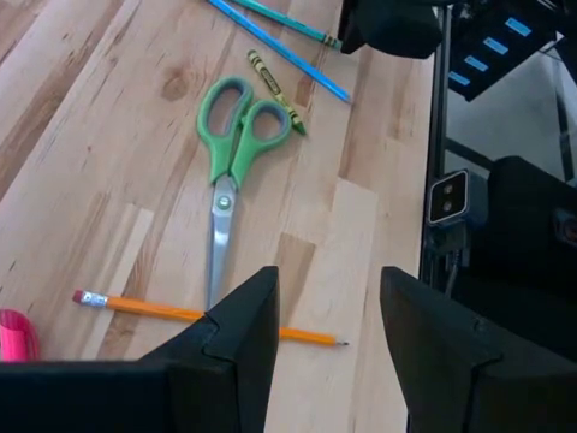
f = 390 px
**Question:** Dragging the mouse pointer from the orange pencil near (87, 298) to the green crayon near (255, 59) in this image, which way would it move, left or right?
**Answer:** Right

**Question:** Swiping the green crayon near (255, 59) toward the gripper: right or left, from the camera's view?
**Answer:** Right

**Question:** To pass between the orange pencil near (87, 298) and the scissors near (231, 158) without going around either, which side of the orange pencil near (87, 298) should the fingers skim past, right or left?
**Answer:** Right

**Question:** Of the statements the green crayon near (255, 59) is nearer or the orange pencil near (87, 298) is nearer, regarding closeness to the lens, which one is an error?
**Answer:** The green crayon is nearer

